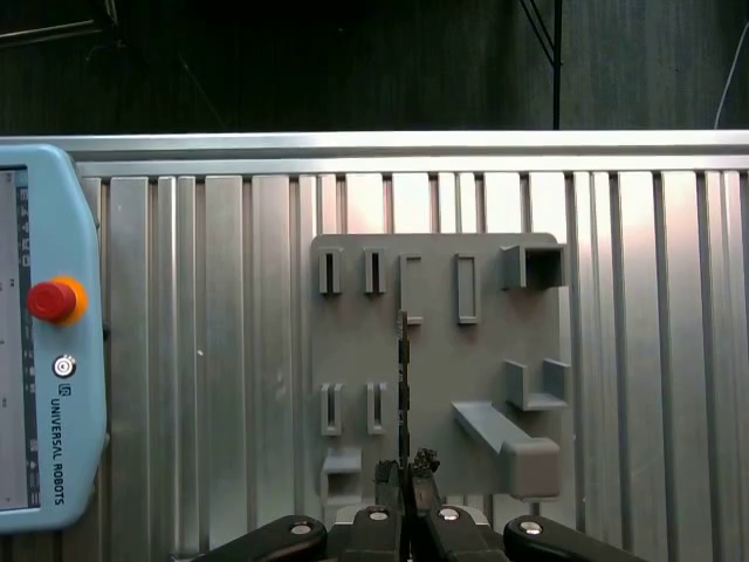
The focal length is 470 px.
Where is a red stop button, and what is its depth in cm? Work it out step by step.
Position in the image: (53, 299)
Edges: (48, 321), (55, 281)
Size in pixels = sqrt((55 - 48)^2 + (321 - 281)^2) = 41 px
Physical size ≈ 2.9 cm
Distance from the camera = focal length * physical size / size in pixels = 470 * 2.9 / 41 = 33.2 cm
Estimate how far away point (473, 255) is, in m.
0.377
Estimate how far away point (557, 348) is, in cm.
38.9
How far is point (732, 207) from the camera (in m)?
0.408
